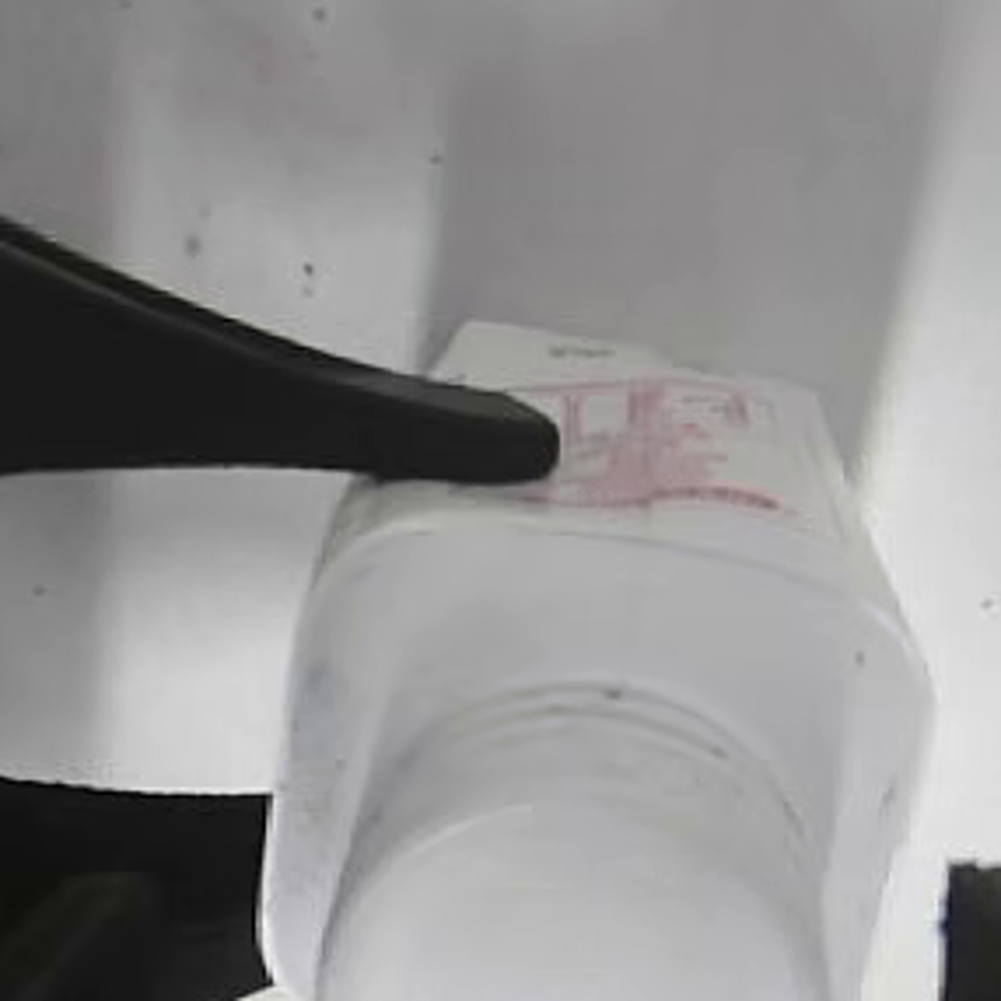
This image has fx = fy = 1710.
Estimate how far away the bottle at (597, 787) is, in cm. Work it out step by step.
True size ≈ 5.6 cm
Opposite edges: (289, 719), (891, 853)
Size in pixels = sqrt((891 - 289)^2 + (853 - 719)^2) = 617 px
Depth = focal length * true size / size in pixels = 1710 * 5.6 / 617 = 15.5 cm
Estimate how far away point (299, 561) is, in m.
0.253
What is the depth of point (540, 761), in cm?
13.3
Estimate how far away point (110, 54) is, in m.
0.229
